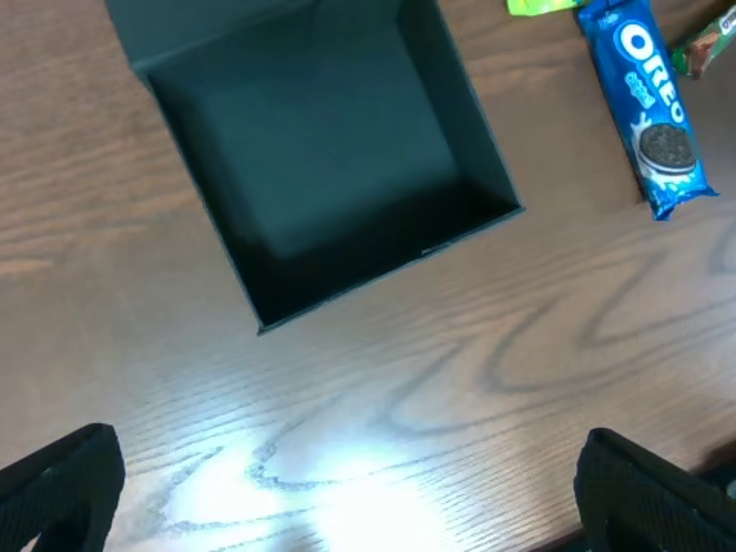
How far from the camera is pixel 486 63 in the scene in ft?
1.37

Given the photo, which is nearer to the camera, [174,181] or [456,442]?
[174,181]

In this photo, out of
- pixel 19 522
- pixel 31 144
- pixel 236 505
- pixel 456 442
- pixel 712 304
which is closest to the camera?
pixel 19 522

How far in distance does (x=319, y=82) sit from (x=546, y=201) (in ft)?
0.70

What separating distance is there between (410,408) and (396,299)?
92 mm

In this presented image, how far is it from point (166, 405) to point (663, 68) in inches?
18.69

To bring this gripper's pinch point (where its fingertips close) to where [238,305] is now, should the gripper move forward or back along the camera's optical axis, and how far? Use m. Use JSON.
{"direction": "forward", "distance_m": 0.294}

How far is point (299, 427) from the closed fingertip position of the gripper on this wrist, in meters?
0.32

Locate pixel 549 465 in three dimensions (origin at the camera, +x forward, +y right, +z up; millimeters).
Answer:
(443, 159, -166)

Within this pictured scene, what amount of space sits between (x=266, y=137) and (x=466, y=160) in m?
0.16

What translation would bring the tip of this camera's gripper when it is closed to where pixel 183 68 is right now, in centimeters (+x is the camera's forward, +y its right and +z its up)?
(22.4, -11.6, 17.0)

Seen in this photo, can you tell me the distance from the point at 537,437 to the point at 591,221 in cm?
19.4

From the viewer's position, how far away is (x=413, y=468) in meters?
0.42

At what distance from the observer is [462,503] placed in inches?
16.94

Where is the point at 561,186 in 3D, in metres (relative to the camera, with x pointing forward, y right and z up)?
(0.434, 0.165, 0.077)

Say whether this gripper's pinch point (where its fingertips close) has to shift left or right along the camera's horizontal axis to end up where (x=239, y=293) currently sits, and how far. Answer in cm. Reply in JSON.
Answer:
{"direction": "left", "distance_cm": 9.6}

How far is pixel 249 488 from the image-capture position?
0.40m

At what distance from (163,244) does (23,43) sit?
178 mm

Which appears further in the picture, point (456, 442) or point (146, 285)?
point (456, 442)

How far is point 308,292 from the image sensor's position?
39.8 cm

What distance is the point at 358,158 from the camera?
0.40 m

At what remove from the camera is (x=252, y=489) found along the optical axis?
39.7cm

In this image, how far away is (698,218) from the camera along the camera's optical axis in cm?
45.8

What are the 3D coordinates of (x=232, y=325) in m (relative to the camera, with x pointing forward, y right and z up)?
(0.389, -0.108, -0.039)

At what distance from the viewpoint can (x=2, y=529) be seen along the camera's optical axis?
2.46 inches

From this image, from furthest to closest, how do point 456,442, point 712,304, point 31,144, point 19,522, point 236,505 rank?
1. point 712,304
2. point 456,442
3. point 236,505
4. point 31,144
5. point 19,522

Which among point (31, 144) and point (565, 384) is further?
point (565, 384)
